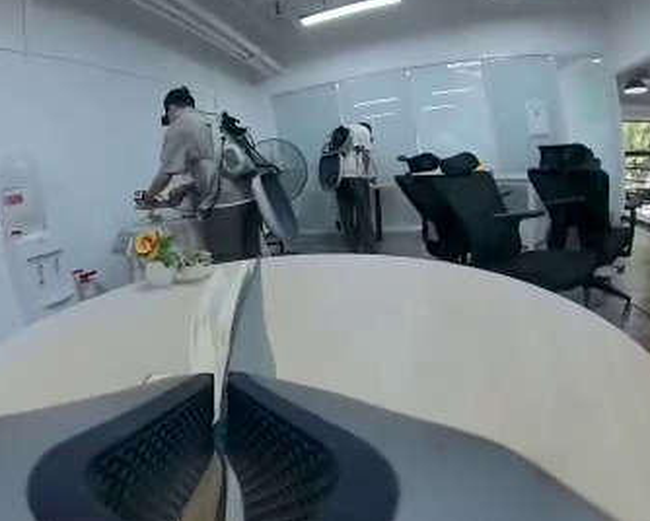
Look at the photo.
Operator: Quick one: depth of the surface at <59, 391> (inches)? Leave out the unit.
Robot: 10.1
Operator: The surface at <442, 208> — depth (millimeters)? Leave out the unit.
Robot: 2064
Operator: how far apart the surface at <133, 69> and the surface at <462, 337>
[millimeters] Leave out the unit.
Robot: 3024
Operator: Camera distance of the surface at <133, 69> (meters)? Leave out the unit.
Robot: 1.926
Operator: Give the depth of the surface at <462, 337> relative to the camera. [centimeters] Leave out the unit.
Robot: 41.0
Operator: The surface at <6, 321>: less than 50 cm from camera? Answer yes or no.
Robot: no
